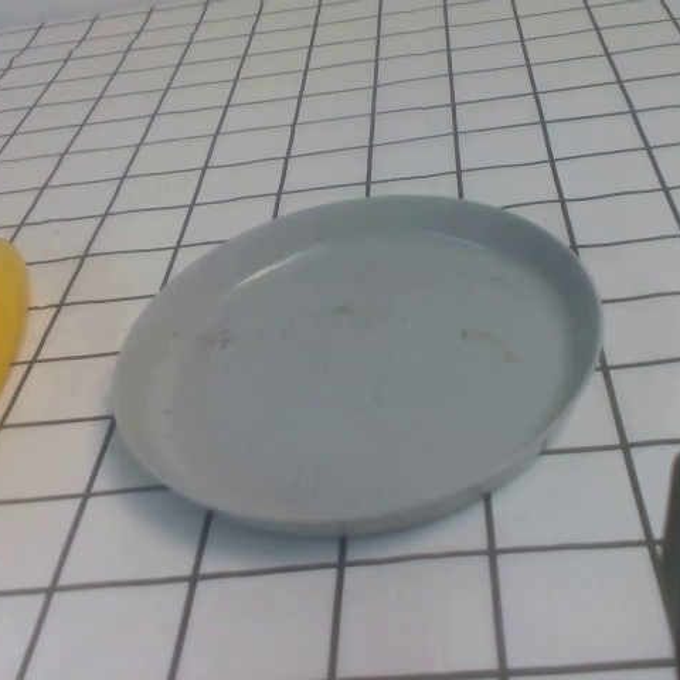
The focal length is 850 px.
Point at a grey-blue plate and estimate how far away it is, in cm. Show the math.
Location: (364, 361)
Edges: (114, 390), (599, 342)
Size in pixels = sqrt((599 - 114)^2 + (390 - 342)^2) = 487 px
Physical size ≈ 18.3 cm
Depth = focal length * physical size / size in pixels = 850 * 18.3 / 487 = 31.9 cm
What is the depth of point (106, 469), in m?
0.31
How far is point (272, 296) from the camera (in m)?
0.38
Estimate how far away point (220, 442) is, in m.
0.32
